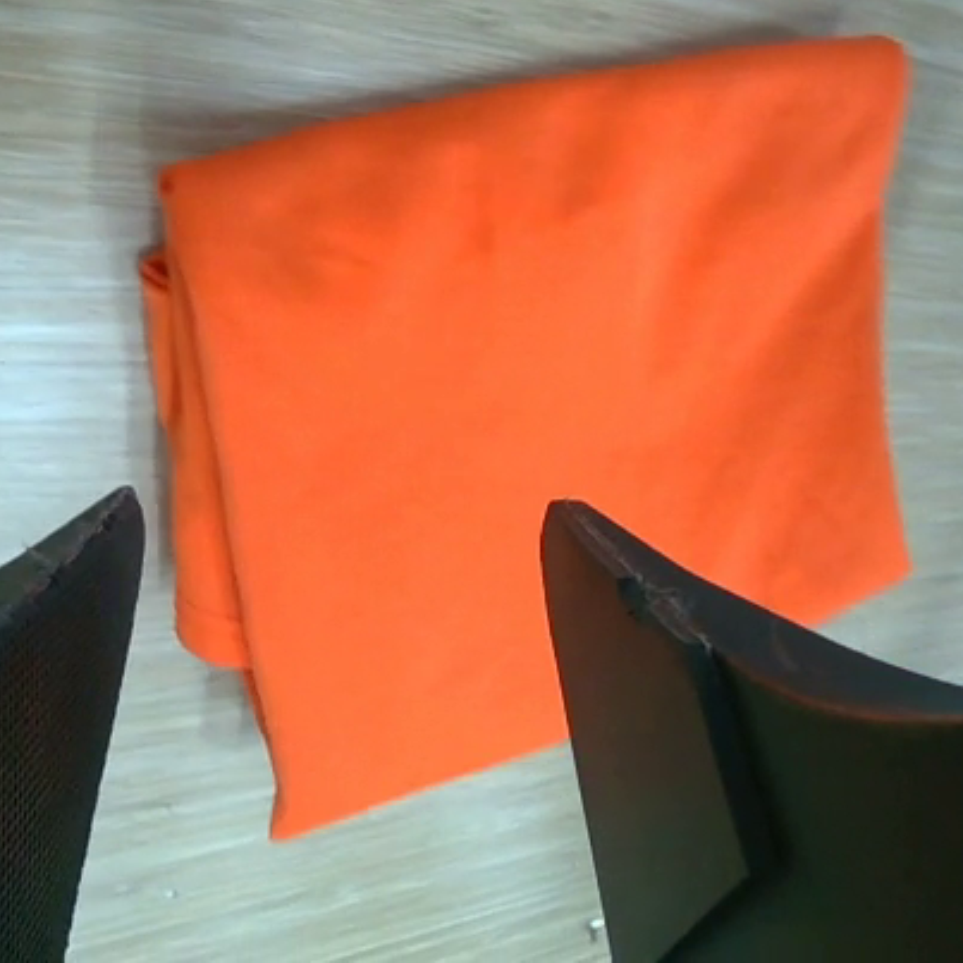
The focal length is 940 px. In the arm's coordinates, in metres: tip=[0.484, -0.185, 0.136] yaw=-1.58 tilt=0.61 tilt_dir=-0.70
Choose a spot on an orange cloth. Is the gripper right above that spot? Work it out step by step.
Orange cloth: pixel (445, 316)
Spot straight below the gripper: (204, 336)
Gap right in the picture ≈ 0.066 m
Gap up in the picture ≈ -0.005 m (measured parallel to the ground, though from here the point appears above the landing spot)
Picture right, in the arm's axes = (cos(yaw), sin(yaw)) = (cos(-1.58), sin(-1.58)) = (-0.009, -1.000)
Picture up, in the arm's axes = (-sin(yaw), cos(yaw)) = (1.000, -0.009)
Move = gap right * picture right + gap up * picture up = 0.066 * (-0.009, -1.000) + (-0.005) * (1.000, -0.009) = (-0.006, -0.066) m
Target = tip + move = (0.484, -0.185) + (-0.006, -0.066) = (0.478, -0.251) m
Distance to move = sqrt((-0.006)^2 + (-0.066)^2) = 0.066 m
Lined up (within 0.02 m)? 0.066 >= 0.02, so no
